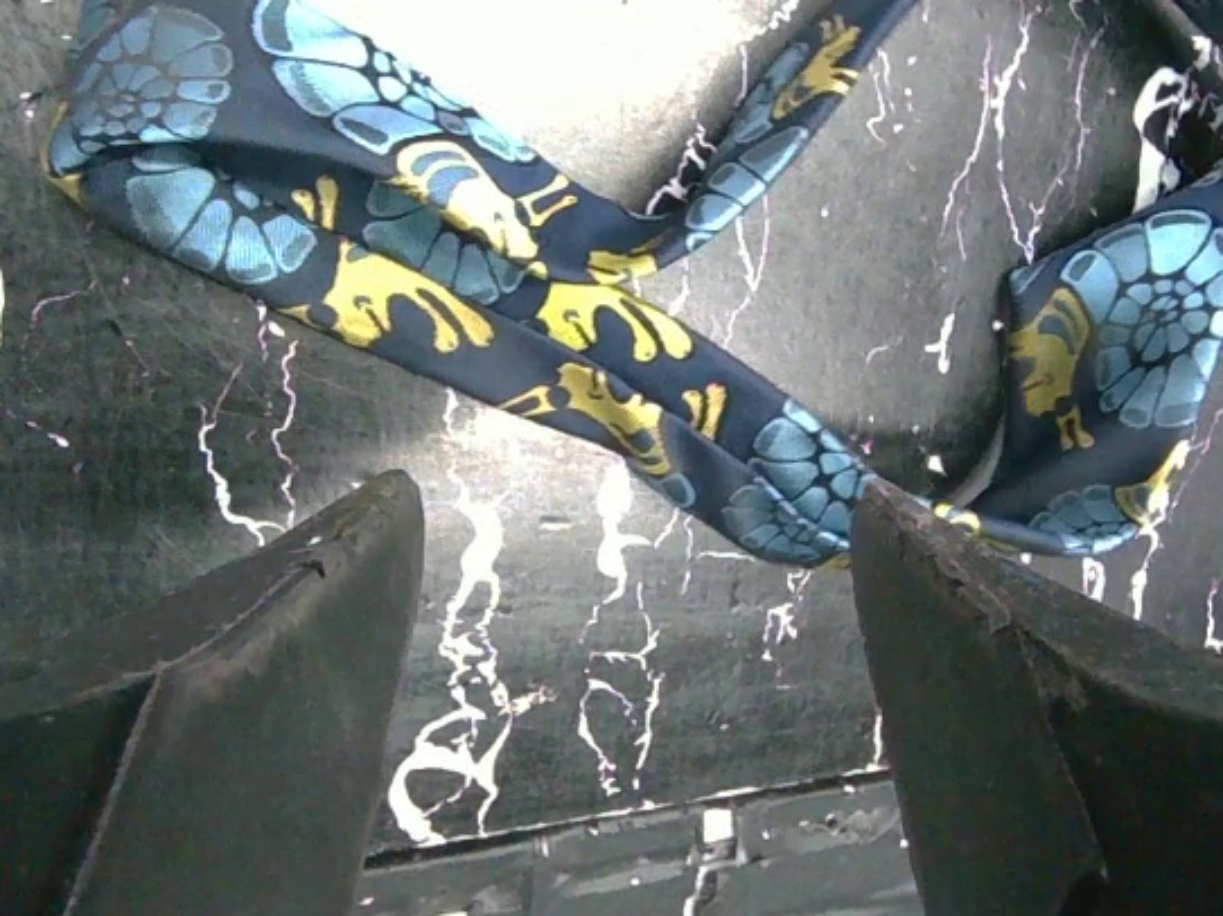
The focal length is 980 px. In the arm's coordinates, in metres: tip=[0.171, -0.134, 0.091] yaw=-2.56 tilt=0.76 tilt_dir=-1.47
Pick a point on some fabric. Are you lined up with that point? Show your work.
Fabric: pixel (256, 138)
Spot straight below the gripper: (502, 397)
Error right in the image ≈ -0.048 m
Error up in the image ≈ 0.054 m
Image right, in the arm's axes = (cos(yaw), sin(yaw)) = (cos(-2.56), sin(-2.56)) = (-0.836, -0.549)
Image up, in the arm's axes = (-sin(yaw), cos(yaw)) = (0.549, -0.836)
Move = error right × image right + error up × image up = -0.048 × (-0.836, -0.549) + 0.054 × (0.549, -0.836) = (0.070, -0.019) m
Goal = tip + move = (0.171, -0.134) + (0.070, -0.019) = (0.241, -0.153) m
Distance to move = √(0.070² + (-0.019)²) = 0.073 m
Lined up (within 0.02 m)? 0.073 ≥ 0.02, so no
